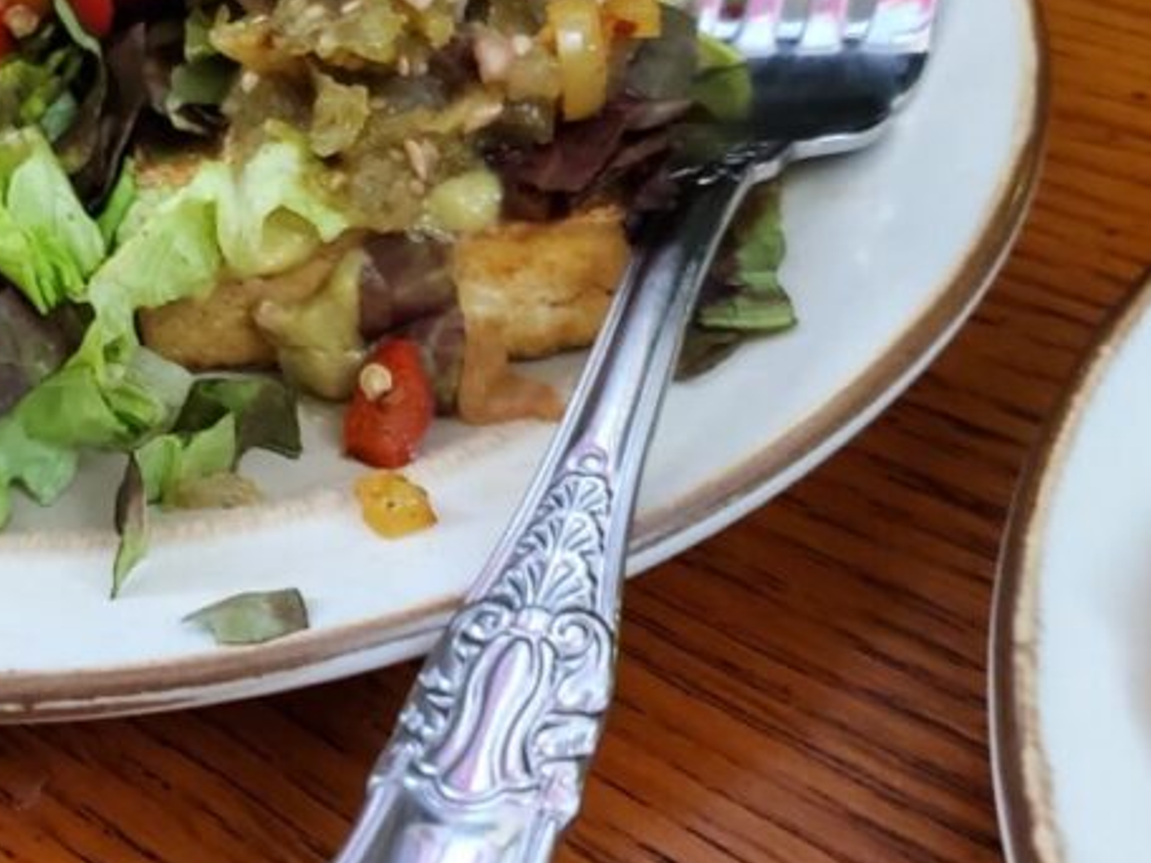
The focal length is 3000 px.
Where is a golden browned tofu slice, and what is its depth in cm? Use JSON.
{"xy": [485, 268], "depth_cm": 32.9}
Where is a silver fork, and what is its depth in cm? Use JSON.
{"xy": [536, 629], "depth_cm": 27.9}
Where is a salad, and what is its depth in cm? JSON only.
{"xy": [56, 107], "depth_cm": 34.9}
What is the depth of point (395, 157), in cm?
33.5
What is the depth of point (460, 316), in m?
0.33
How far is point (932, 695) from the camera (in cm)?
30.3
